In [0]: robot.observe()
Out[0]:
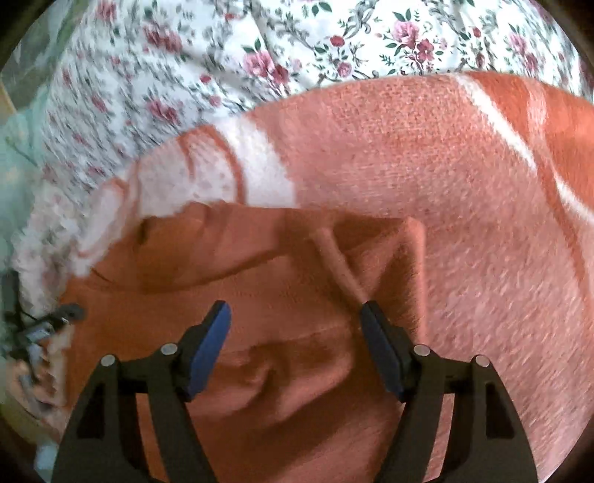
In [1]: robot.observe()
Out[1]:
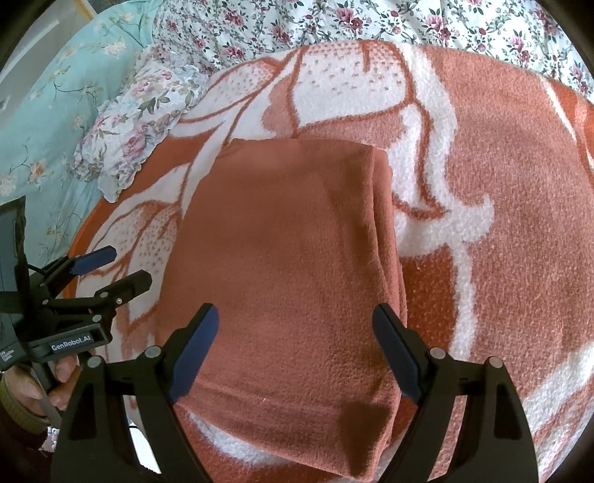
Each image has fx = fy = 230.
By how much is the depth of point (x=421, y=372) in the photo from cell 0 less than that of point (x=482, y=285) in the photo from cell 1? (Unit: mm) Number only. 91
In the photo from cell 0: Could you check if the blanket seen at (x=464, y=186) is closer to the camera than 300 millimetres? Yep.
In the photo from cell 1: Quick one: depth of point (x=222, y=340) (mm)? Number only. 179
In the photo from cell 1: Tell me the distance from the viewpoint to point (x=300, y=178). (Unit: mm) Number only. 234
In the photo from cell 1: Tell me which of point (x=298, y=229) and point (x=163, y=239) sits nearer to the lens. point (x=298, y=229)
